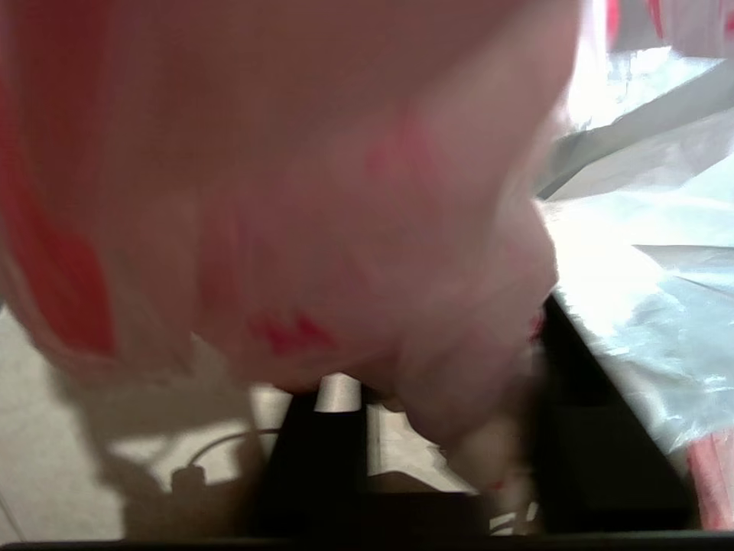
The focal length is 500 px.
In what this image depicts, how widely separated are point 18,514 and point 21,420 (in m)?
0.103

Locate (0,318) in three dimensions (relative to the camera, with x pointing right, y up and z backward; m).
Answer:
(-0.250, -0.029, -0.344)

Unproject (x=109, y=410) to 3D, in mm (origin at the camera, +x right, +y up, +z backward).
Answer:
(-202, -106, -394)

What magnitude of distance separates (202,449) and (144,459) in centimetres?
4.6

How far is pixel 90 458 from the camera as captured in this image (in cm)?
40.8

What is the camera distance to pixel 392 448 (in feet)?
1.655

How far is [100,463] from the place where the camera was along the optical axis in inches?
16.23

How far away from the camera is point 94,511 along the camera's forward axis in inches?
17.08

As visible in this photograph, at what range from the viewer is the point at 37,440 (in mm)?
389

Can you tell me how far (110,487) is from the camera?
0.426m

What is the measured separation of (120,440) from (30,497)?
0.090 m

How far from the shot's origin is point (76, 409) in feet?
1.266

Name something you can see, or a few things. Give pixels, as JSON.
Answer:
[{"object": "bag", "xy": [355, 229]}]

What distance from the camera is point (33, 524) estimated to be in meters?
0.427
